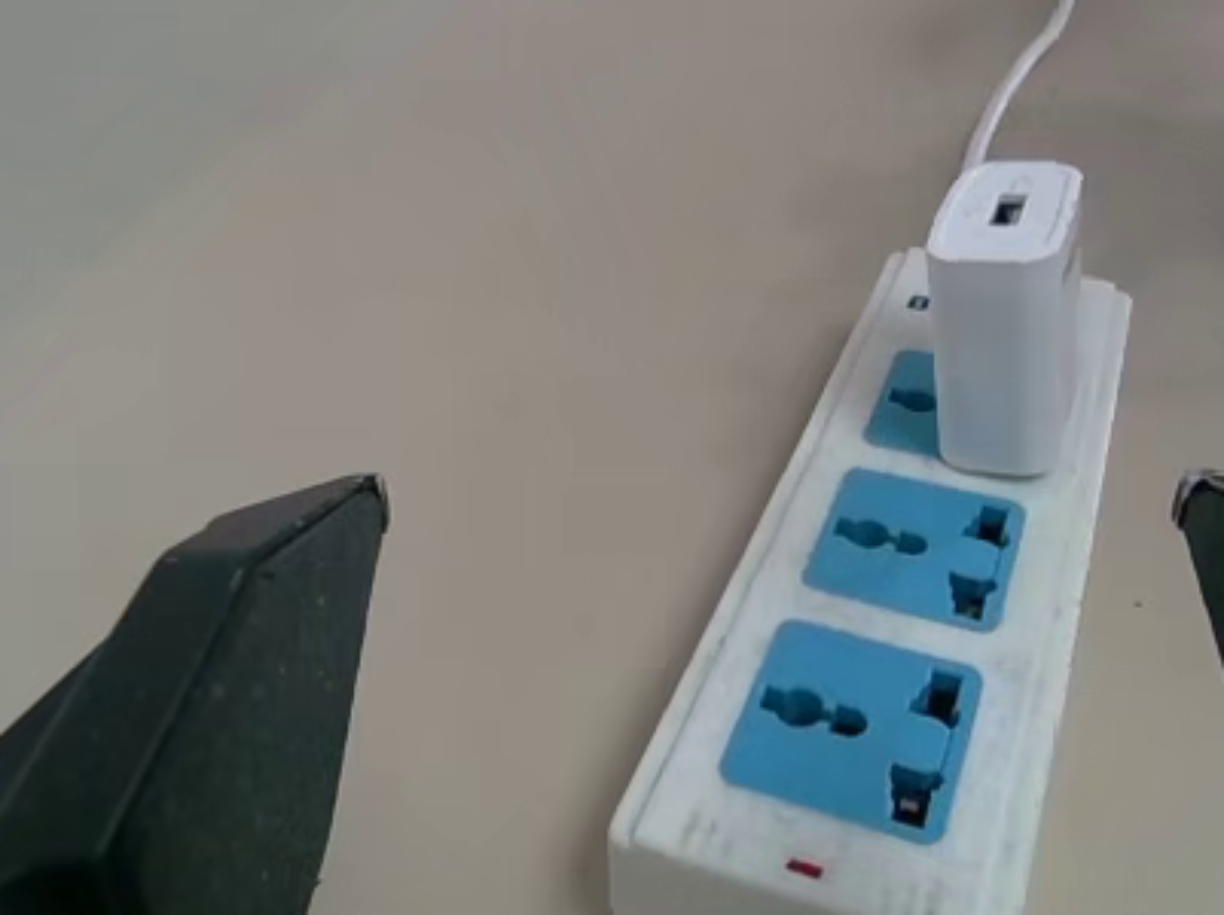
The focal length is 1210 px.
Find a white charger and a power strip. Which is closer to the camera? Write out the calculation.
White charger: at (1008, 224), depth ≈ 20.7 cm
Power strip: at (825, 828), depth ≈ 16.7 cm
Compare the depths: 16.7 < 20.7
Answer: power strip
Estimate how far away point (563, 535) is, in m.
0.265
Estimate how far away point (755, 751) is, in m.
0.176
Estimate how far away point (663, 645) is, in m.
0.242
